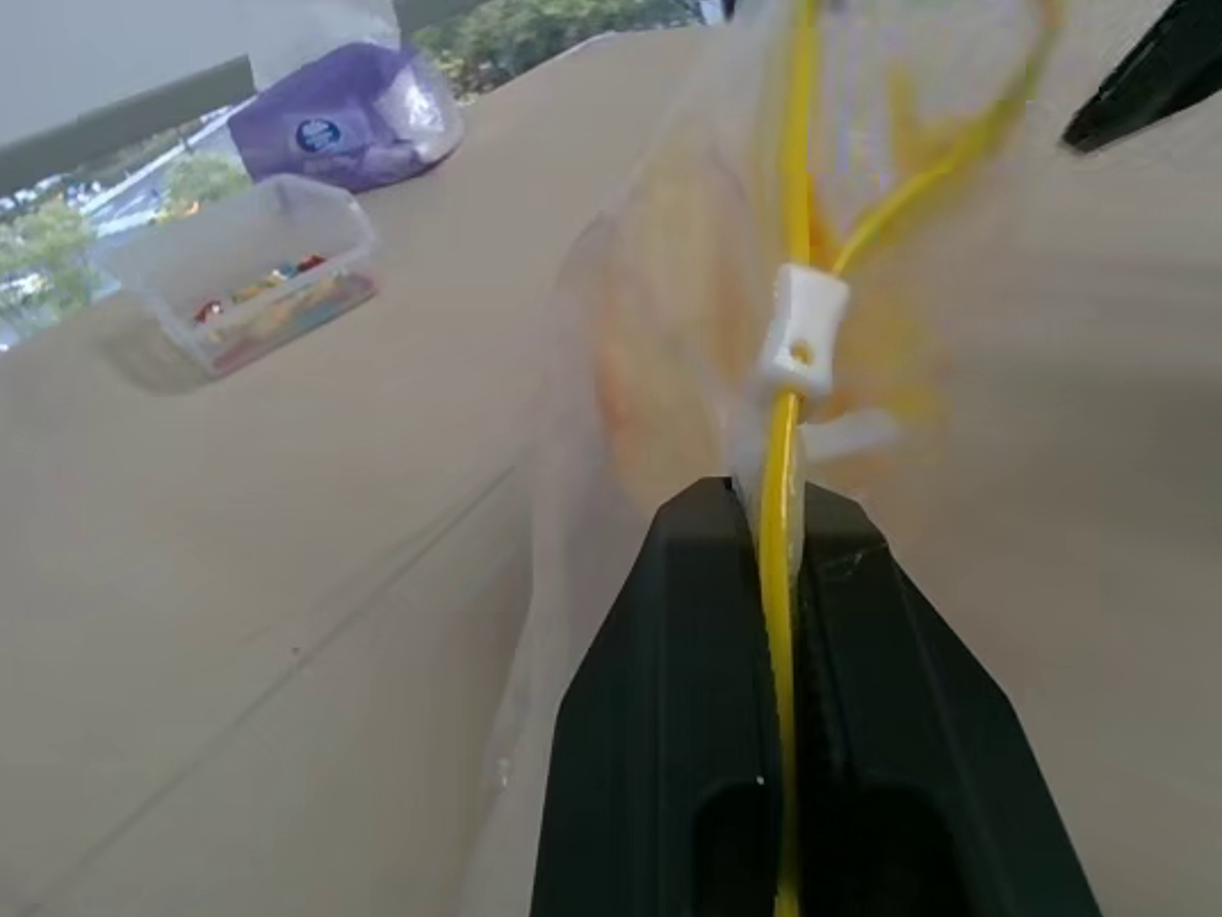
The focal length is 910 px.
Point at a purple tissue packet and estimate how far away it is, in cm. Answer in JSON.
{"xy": [365, 119], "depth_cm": 48.1}
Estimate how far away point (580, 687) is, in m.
0.067
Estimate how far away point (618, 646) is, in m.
0.068
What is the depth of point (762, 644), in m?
0.067
